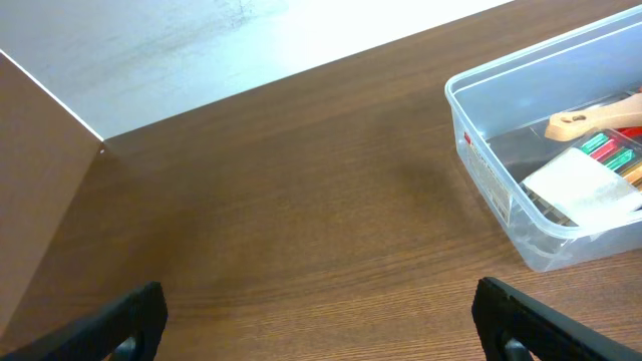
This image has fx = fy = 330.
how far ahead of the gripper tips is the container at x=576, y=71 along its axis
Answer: 27.6 centimeters
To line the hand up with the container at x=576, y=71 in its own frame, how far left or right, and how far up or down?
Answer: Right: 26.1 centimeters and up: 2.8 centimeters
